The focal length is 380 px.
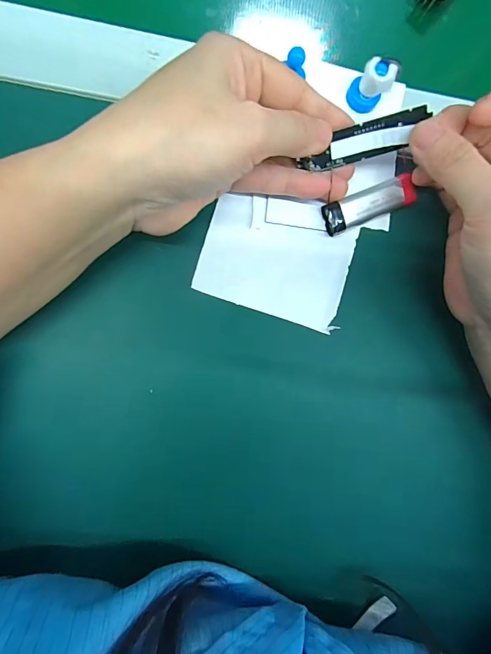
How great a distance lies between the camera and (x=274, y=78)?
0.168 metres

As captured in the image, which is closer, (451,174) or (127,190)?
(127,190)

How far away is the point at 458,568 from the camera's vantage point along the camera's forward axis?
0.761 ft

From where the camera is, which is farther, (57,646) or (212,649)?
(212,649)

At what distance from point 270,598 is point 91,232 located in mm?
204

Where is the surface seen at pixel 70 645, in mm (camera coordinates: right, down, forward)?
(-60, 109, 129)

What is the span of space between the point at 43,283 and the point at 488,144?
221 millimetres

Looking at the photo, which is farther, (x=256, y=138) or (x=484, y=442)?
(x=484, y=442)

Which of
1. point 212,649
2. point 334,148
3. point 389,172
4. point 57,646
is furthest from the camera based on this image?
point 389,172

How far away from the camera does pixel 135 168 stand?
0.445 ft

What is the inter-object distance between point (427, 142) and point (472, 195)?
34mm

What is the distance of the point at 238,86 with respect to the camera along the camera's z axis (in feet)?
0.513

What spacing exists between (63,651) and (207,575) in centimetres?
7.2

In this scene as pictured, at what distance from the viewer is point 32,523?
0.677 feet

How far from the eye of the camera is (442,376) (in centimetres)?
22.9

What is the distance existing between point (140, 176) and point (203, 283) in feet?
0.237

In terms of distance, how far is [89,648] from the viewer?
13.2cm

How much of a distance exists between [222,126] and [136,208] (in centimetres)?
4.6

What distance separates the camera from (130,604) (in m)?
0.150

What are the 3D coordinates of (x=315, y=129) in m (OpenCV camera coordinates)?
(0.032, -0.090, 0.173)

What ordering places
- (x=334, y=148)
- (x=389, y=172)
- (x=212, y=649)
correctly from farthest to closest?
(x=389, y=172)
(x=334, y=148)
(x=212, y=649)

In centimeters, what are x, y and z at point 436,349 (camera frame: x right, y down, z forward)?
(11.4, 1.3, 22.6)

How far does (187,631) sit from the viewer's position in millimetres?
161
